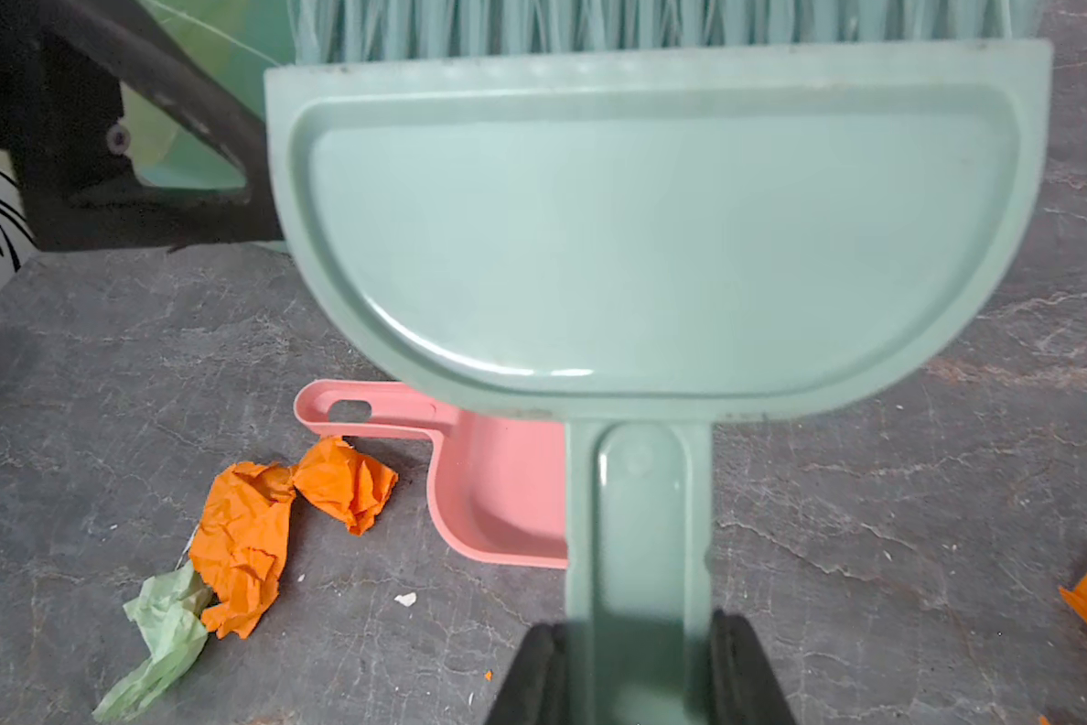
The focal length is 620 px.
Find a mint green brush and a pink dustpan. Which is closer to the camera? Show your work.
Mint green brush: at (657, 159), depth ≈ 9.1 cm
Pink dustpan: at (499, 465), depth ≈ 33.5 cm
Depths: 9.1 < 33.5
Closer: mint green brush
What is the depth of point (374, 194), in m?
0.097
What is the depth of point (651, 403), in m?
0.089
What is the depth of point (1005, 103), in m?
0.087
